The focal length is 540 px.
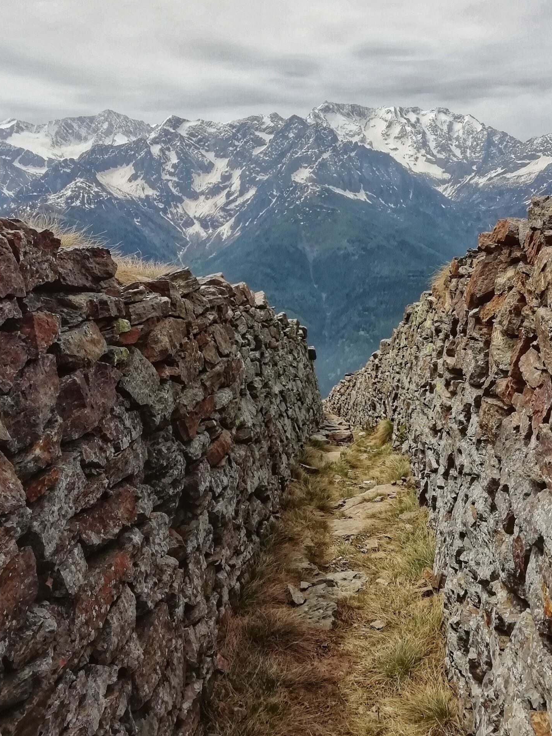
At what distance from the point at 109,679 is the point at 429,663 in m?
4.64

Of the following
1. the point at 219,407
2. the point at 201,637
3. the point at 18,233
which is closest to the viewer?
the point at 18,233

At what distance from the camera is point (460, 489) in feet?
27.9

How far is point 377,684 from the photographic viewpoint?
7.70 meters

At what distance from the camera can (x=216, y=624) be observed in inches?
328

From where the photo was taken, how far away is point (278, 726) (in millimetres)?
7165

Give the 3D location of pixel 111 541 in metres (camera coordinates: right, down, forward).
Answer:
(-1.75, 1.86, 5.99)

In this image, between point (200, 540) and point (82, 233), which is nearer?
point (200, 540)

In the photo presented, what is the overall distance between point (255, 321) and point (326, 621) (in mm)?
8282

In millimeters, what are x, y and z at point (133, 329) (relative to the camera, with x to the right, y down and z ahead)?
(-1824, -511, 7042)

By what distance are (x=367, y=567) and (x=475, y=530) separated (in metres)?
4.15

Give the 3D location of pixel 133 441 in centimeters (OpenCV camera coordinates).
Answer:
(-170, 87, 664)

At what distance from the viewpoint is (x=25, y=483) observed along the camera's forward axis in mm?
4723

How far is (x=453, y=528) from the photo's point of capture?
28.0 ft

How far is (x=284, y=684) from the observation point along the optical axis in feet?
25.8

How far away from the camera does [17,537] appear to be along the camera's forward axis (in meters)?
4.47

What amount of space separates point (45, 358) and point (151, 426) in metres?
2.26

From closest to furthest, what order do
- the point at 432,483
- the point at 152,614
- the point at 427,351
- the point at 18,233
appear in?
the point at 18,233 → the point at 152,614 → the point at 432,483 → the point at 427,351

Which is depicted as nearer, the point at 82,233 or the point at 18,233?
the point at 18,233

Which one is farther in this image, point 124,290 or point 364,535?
point 364,535

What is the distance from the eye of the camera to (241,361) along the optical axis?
1184 centimetres

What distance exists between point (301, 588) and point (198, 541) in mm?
3141

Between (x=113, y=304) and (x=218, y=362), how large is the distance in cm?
365
